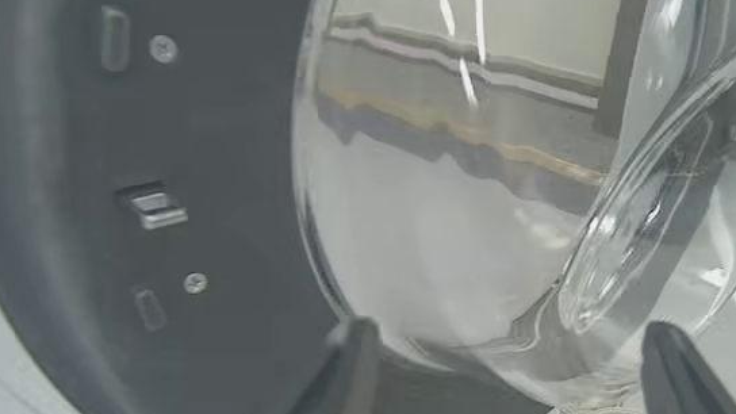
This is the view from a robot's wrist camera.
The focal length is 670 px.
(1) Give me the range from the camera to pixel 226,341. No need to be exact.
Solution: 0.26 m
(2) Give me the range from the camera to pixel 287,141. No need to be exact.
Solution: 0.24 m
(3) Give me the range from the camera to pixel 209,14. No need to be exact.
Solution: 0.21 m
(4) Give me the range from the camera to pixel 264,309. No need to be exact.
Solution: 0.26 m
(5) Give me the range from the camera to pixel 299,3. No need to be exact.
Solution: 0.22 m
